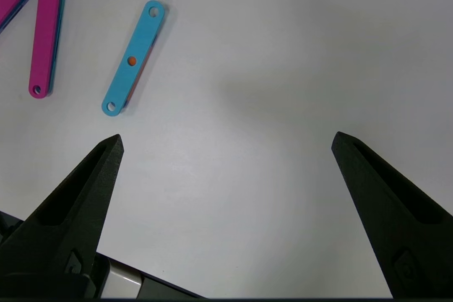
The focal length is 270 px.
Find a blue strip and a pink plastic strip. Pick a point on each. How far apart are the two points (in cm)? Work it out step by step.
Blue strip: pixel (146, 32), depth ≈ 26.1 cm
Pink plastic strip: pixel (41, 76), depth ≈ 28.2 cm
Gap across the image ≈ 11.9 cm
Depth gap = 28.2 - 26.1 = 2.1 cm
Total distance = √(gap across the image² + depth gap²) = √(11.9² + 2.1²) = 12.1 cm
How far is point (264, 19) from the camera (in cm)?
26.0
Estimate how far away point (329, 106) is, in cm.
26.7
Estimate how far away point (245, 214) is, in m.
0.30
